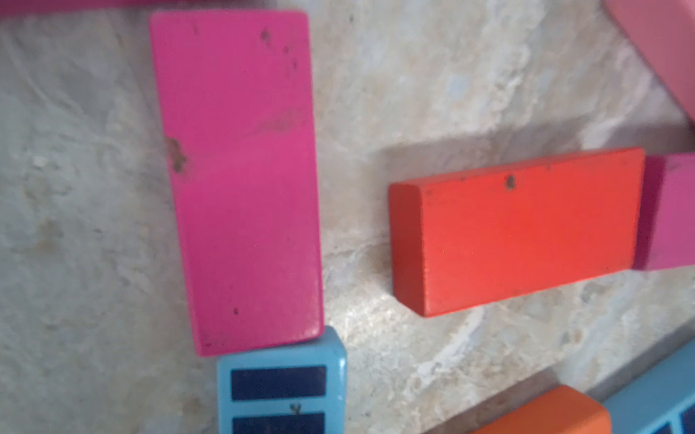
The surface at (325, 216) appears at a camera distance of 4 in.
The surface at (585, 56) appears at a camera distance of 4 in.
The surface at (676, 68) appears at a camera distance of 5 in.
The surface at (330, 322) appears at a camera distance of 4 in.
The surface at (499, 216) appears at a camera distance of 4 in.
